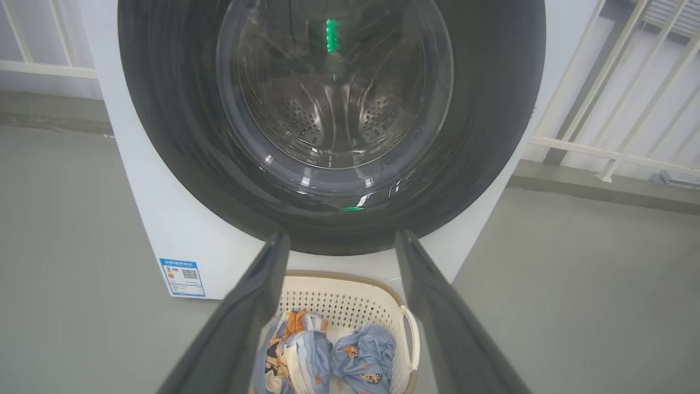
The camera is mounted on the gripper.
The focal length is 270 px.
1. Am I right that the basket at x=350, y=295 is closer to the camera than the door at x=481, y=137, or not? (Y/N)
N
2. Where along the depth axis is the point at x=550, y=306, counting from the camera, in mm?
681 mm
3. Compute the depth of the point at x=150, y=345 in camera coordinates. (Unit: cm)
46.4 cm
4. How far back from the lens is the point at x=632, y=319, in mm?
674 mm
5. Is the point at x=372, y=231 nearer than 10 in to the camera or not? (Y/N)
N
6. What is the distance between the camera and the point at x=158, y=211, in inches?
16.3 in
